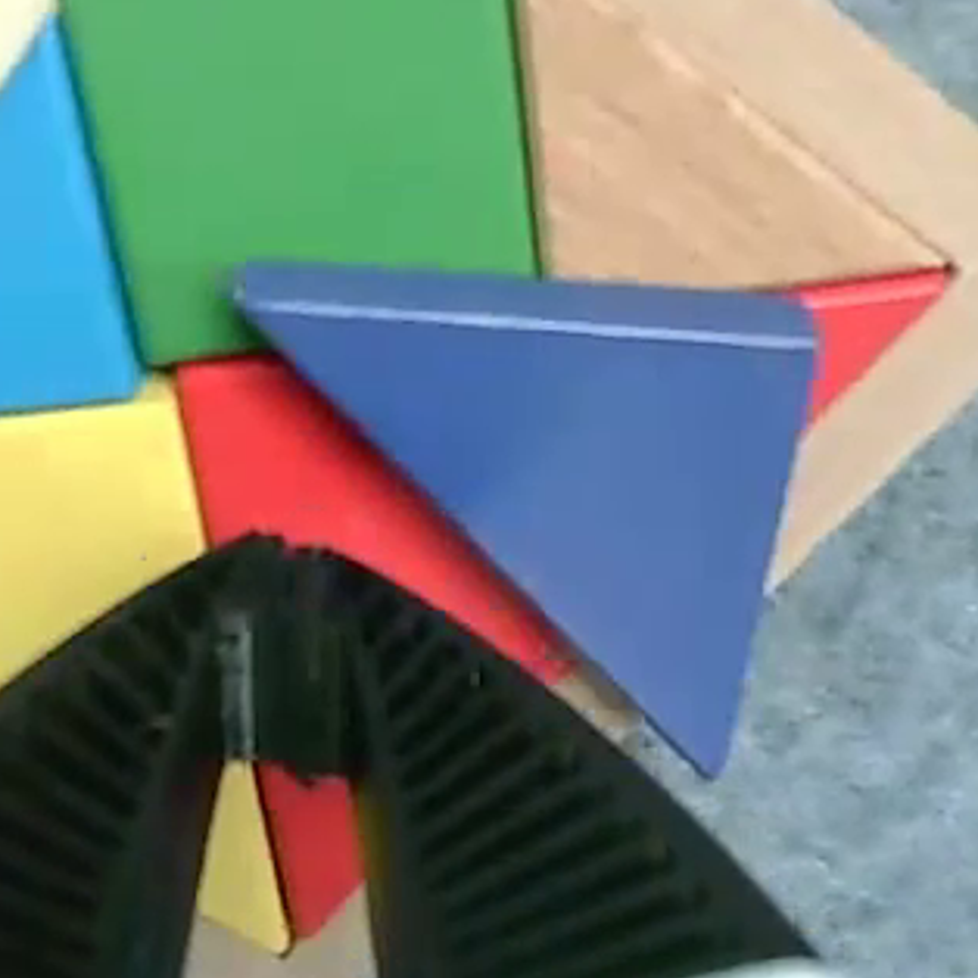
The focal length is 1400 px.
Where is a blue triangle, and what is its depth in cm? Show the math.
Pixel: (605, 434)
Endpoints: (467, 535), (710, 292)
Apparent span = sqrt((710 - 467)^2 + (535 - 292)^2) = 344 px
Real span ≈ 2.9 cm
Depth = focal length * real span / apparent span = 1400 * 2.9 / 344 = 11.8 cm
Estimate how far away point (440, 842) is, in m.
0.09
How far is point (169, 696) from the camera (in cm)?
10.5
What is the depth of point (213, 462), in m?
0.13
